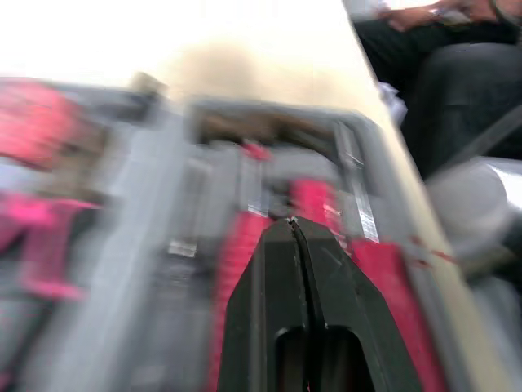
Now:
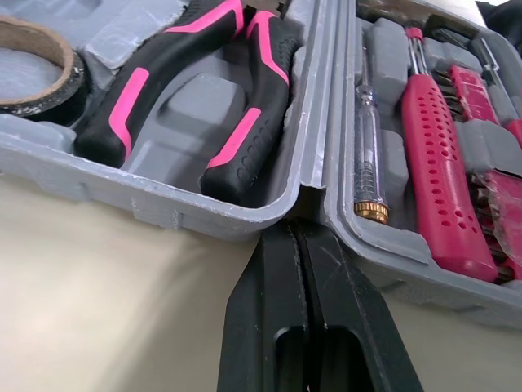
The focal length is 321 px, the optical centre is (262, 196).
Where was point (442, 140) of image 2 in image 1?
hidden
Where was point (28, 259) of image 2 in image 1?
out of view
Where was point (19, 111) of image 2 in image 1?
out of view
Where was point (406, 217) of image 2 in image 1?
out of view
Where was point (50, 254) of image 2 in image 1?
out of view
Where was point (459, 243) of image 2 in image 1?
out of view
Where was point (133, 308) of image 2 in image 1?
out of view
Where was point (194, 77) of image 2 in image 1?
out of view
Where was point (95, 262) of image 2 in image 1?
out of view
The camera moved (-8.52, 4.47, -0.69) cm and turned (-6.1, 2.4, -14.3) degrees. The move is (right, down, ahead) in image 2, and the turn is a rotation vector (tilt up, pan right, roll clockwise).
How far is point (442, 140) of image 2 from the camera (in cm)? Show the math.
Same point in image 1: hidden, so can't triangulate
Estimated depth ≈ 12.0 cm
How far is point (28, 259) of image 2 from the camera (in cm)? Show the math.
Same point in image 1: out of view, so can't triangulate
Estimated depth ≈ 7.9 cm
